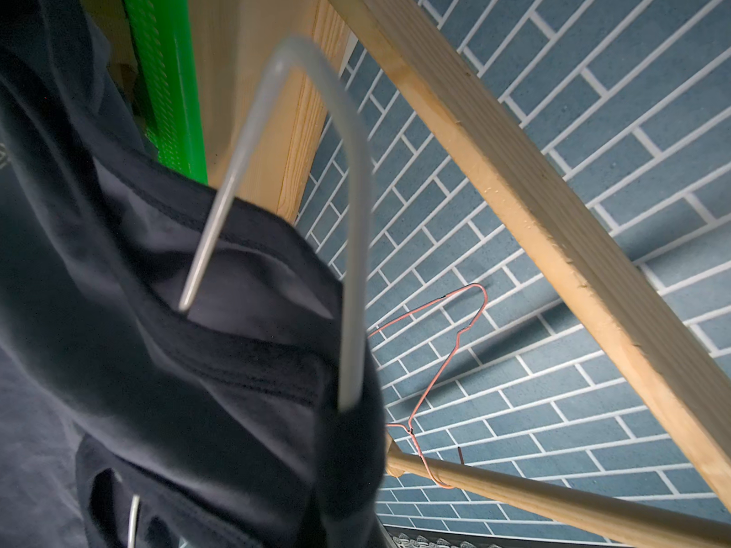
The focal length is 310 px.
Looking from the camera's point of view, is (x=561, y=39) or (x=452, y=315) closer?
(x=561, y=39)

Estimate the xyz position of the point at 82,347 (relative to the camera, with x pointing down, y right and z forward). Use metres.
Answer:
(0.026, -0.110, 0.108)

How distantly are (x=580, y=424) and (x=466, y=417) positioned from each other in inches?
7.18

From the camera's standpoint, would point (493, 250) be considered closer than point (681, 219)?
No

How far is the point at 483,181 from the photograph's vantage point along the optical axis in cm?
18.0

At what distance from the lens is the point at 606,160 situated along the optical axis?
1.242 ft

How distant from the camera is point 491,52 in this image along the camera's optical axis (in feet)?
1.341

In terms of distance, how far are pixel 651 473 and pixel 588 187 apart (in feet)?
1.261

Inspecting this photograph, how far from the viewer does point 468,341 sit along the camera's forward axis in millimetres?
546

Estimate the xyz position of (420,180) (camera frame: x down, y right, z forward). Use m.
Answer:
(-0.136, 0.084, 0.508)

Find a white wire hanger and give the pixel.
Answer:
[356,189]

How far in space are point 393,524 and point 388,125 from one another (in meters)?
0.991

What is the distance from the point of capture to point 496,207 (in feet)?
0.595

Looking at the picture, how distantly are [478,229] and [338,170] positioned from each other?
277 mm

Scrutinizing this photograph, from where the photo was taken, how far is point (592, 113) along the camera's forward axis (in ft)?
1.227

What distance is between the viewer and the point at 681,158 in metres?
0.347

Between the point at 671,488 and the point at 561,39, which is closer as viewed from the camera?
the point at 561,39

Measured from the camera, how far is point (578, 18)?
35.8 cm
